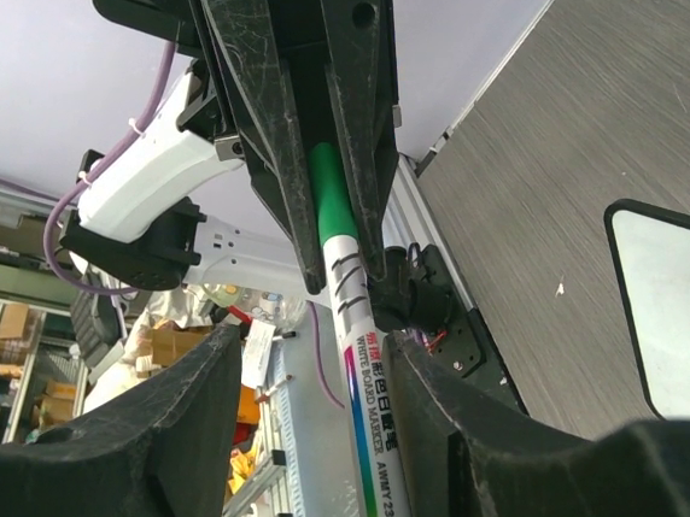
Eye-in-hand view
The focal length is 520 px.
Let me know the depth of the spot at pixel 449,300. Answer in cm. I'd say 66.7 cm.
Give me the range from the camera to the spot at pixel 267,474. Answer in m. Roughly 0.928 m.
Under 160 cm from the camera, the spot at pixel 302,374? Yes.
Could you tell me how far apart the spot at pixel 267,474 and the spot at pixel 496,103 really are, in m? Somewhere around 0.723 m.
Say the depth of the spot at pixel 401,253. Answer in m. 0.648 m from the camera.
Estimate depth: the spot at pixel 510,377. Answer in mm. Estimated at 573 mm.
